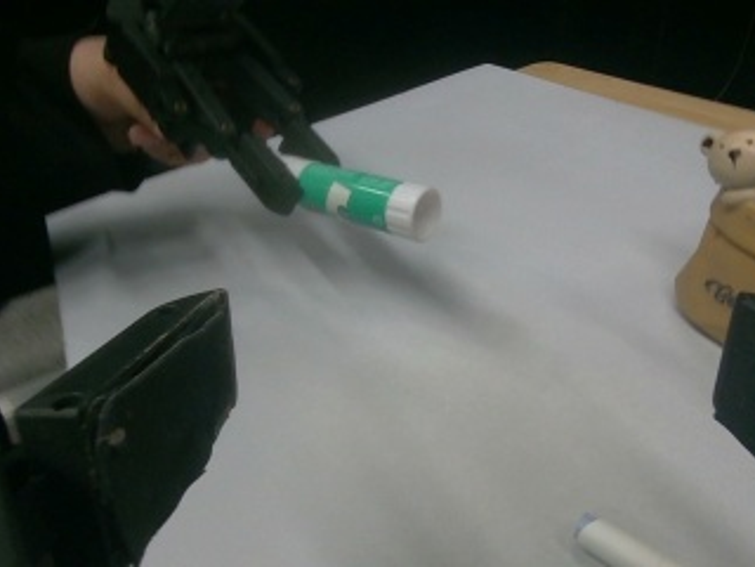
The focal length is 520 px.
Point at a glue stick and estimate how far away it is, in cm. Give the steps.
Position in the image: (383, 204)
Edge pixels: (353, 221), (364, 172)
Size in the image = √((364 - 353)² + (221 - 172)²) = 50 px
True size ≈ 2.3 cm
Distance from the camera = focal length · true size / size in the image = 520 · 2.3 / 50 = 23.9 cm
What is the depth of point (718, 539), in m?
0.184
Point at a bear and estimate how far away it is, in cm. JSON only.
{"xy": [746, 152], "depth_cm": 20.1}
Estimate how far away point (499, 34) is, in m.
1.266
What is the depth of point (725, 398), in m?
0.085
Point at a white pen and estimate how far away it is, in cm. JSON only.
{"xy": [605, 539], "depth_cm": 17.7}
